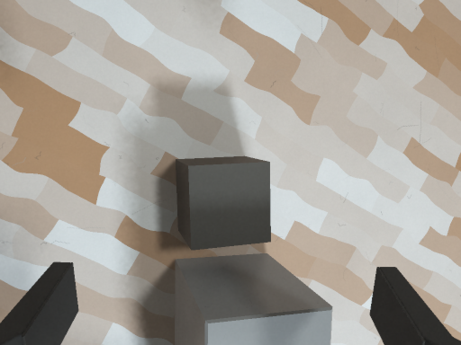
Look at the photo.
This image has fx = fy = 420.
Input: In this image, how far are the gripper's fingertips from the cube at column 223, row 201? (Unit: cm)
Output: roughly 5.9 centimetres
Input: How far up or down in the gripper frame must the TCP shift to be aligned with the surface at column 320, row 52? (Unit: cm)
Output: up by 6.3 centimetres
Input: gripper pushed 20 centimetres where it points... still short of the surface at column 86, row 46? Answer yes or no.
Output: no
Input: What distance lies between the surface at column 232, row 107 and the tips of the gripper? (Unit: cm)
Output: roughly 11.3 centimetres
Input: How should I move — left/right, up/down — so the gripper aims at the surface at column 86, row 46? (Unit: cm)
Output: left by 6.5 centimetres, up by 6.7 centimetres
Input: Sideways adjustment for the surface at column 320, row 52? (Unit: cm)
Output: right by 5.1 centimetres
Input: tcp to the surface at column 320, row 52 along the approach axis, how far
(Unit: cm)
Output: roughly 12.6 centimetres
